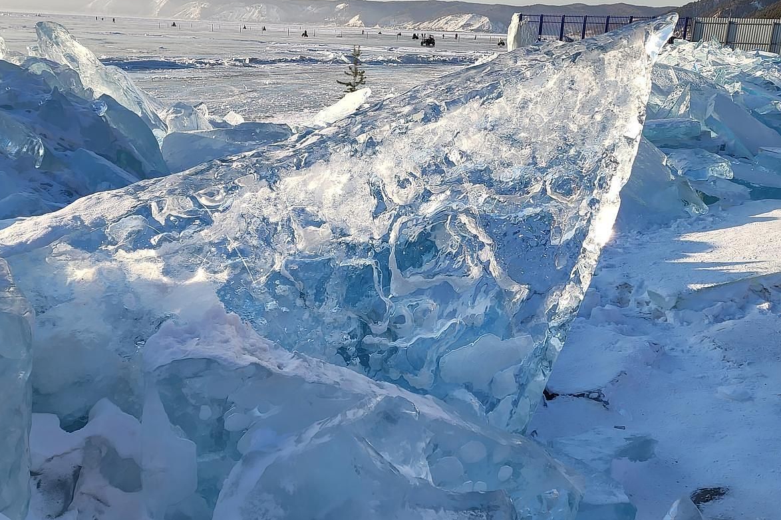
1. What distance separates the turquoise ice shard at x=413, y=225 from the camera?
2.94 metres
